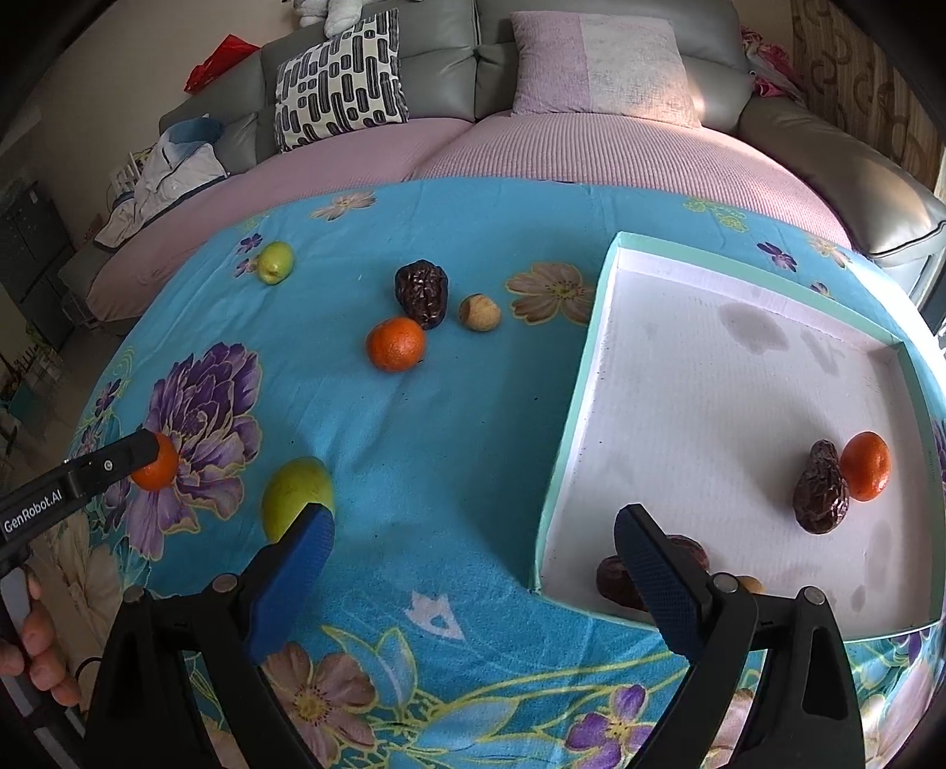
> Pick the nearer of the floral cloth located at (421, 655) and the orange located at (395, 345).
floral cloth
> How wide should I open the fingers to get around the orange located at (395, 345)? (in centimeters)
3.5
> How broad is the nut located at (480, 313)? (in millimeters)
26
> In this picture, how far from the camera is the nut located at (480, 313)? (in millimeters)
216
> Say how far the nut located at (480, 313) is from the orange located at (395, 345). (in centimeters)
5.6
